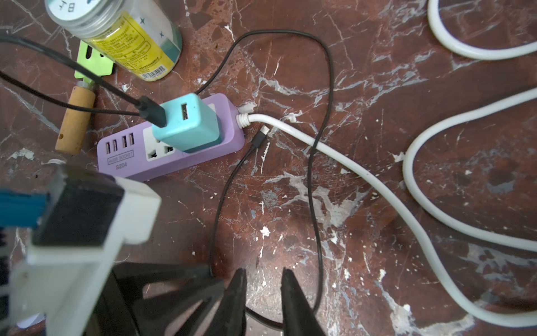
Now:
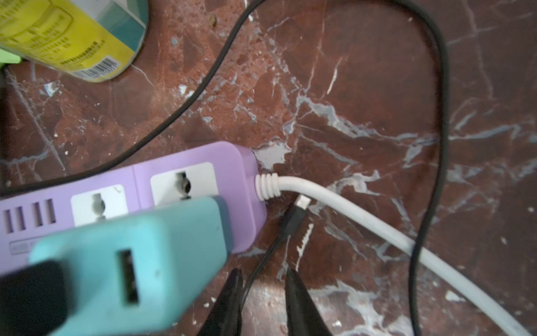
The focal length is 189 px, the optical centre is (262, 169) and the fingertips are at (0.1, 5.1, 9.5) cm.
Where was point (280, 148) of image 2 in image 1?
[251, 104]
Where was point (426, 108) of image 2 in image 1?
[323, 76]
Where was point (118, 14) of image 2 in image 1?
[169, 44]
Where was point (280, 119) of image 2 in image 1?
[251, 90]
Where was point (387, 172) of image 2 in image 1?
[306, 110]
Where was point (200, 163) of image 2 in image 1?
[208, 104]
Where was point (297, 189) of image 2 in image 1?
[259, 120]
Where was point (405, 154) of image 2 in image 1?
[314, 100]
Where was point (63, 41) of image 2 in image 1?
[144, 56]
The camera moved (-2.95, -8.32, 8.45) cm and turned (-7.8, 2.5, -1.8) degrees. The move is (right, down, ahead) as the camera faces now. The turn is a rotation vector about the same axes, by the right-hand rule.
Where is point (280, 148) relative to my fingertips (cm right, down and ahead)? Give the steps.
Same point in image 1: (251, 104)
Lens distortion: small, but non-square pixels can throw off triangulation
Depth by eye ≈ 11.3 cm
Right of the camera = (x − centre x) × depth ÷ focal length = (280 − 262) × 11.3 ÷ 189 = 1.1 cm
Down from the camera = (y − centre y) × depth ÷ focal length = (148 − 169) × 11.3 ÷ 189 = -1.3 cm
From the fingertips = (right, down, depth) − fingertips = (1.1, -1.3, 11.3) − (0.1, 5.1, 9.5) = (1.0, -6.4, 1.8) cm
Between the fingers? no
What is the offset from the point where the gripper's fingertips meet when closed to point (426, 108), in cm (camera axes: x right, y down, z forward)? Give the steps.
Same point in image 1: (323, 76)
Lens distortion: small
Without the rotation = (323, 76) rotated by (7.8, -2.5, 1.8) degrees = (322, 45)
Disparity in x = 322 − 426 = -104 px
Pixels from centre = 322 − 262 = 60 px
Depth = (focal length × move right − pixels from centre × move ahead) ÷ disparity = (189 × (-2.95) − 60 × 8.45) ÷ (-104) = (-557.55 − 507) ÷ (-104) = -1064.55 ÷ (-104) = 10.2 cm
Right of the camera ≈ 8.9 cm
Down from the camera ≈ -3.1 cm
From the fingertips = (right, down, depth) − fingertips = (8.9, -3.1, 10.2) − (0.1, 5.1, 9.5) = (8.8, -8.2, 0.7) cm
Between the fingers? no
